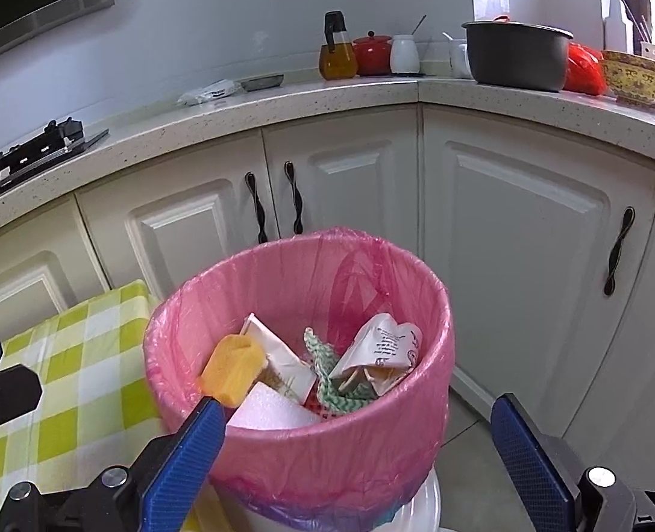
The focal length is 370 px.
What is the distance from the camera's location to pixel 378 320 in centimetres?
31.1

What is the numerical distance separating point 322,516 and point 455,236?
22.49 inches

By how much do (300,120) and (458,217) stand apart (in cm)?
33.3

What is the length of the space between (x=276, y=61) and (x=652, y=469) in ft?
4.341

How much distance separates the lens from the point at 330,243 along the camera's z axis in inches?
14.57

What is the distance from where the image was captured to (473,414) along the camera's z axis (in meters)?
0.885

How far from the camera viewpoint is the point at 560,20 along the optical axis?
0.720 metres

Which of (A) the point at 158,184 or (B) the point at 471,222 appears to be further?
(B) the point at 471,222

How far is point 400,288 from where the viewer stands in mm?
337

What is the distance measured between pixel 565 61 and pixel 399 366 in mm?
527

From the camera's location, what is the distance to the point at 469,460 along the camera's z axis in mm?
774

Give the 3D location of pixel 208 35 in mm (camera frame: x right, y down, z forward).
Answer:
(-352, -668, 881)

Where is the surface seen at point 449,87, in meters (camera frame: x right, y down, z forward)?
(0.186, -0.290, 0.524)

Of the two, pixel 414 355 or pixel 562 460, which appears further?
pixel 414 355

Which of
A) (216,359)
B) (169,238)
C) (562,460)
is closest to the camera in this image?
(562,460)

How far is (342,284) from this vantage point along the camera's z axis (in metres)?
0.385

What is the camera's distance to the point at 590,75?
20.54 inches

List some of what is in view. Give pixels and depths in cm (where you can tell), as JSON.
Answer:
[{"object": "dark pot", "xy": [519, 56], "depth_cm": 43.0}, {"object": "yellow sponge", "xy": [233, 367], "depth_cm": 31.1}, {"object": "green zigzag cloth", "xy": [323, 364], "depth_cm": 31.2}, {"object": "gas stove", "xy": [31, 153]}, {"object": "pink bag", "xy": [332, 460], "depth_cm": 19.4}]
